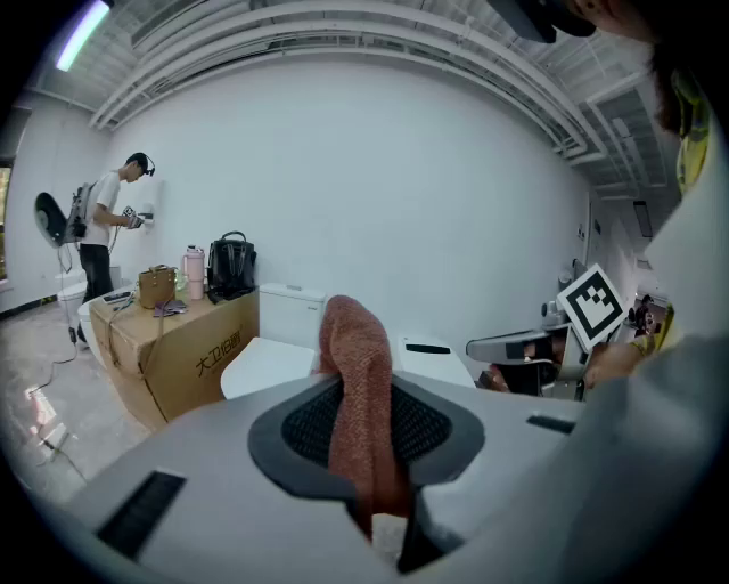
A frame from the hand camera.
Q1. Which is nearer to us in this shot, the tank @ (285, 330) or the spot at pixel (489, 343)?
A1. The spot at pixel (489, 343)

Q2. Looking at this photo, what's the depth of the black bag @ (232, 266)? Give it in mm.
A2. 775mm

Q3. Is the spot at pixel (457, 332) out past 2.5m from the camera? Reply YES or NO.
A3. NO

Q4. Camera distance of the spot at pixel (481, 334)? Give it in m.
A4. 1.169m

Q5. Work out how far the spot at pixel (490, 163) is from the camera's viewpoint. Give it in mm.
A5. 889mm

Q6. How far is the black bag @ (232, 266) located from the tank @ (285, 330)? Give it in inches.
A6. 17.5in

